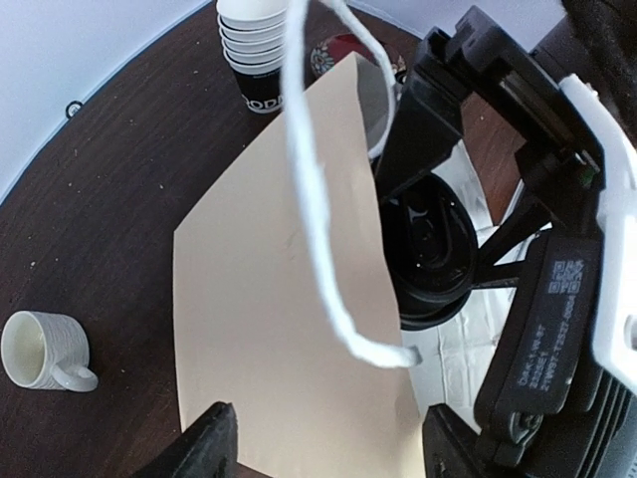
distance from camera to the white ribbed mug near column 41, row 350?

The white ribbed mug near column 41, row 350 sits about 289 millimeters away.

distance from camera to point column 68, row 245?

Point column 68, row 245 sits about 391 millimeters away.

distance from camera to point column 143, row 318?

Point column 143, row 318 sits about 370 millimeters away.

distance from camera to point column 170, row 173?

Point column 170, row 173 sits about 430 millimeters away.

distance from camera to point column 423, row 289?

Point column 423, row 289 sits about 147 millimeters away.

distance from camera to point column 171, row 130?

Point column 171, row 130 sits about 451 millimeters away.

